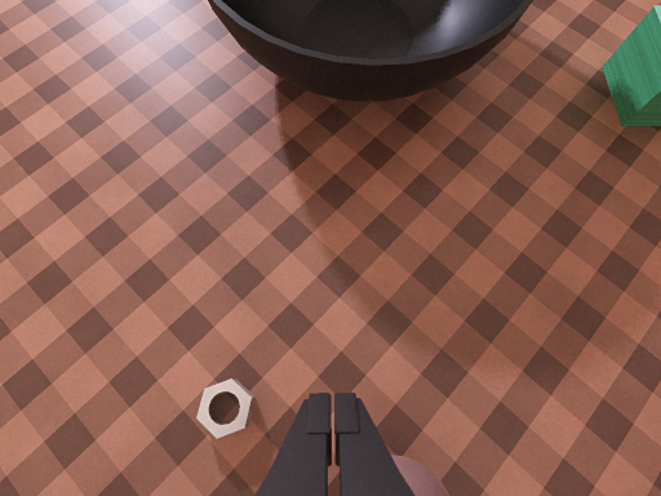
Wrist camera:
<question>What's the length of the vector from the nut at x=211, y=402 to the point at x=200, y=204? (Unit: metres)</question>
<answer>Best guess: 0.093 metres.</answer>
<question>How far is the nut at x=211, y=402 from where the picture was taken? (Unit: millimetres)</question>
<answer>158 millimetres.</answer>
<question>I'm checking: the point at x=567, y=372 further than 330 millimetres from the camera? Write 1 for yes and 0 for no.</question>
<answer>0</answer>
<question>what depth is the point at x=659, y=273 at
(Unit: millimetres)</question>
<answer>About 189 millimetres.</answer>
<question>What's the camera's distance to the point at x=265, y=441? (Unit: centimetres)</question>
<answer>That's 16.1 centimetres.</answer>
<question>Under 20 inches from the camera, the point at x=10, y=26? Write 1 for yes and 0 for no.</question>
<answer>1</answer>
